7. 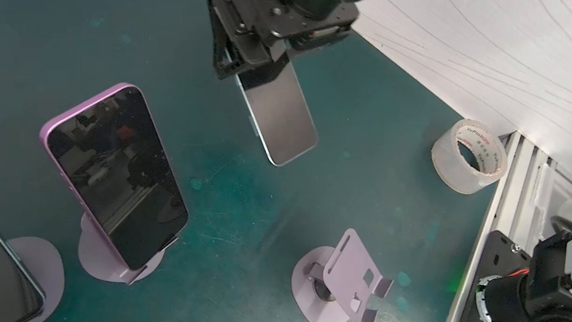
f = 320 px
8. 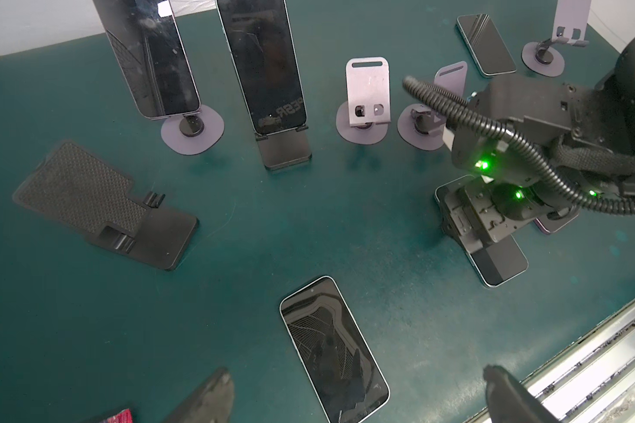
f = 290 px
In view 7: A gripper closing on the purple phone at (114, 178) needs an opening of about 0.072 m.
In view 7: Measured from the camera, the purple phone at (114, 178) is 0.235 m away.
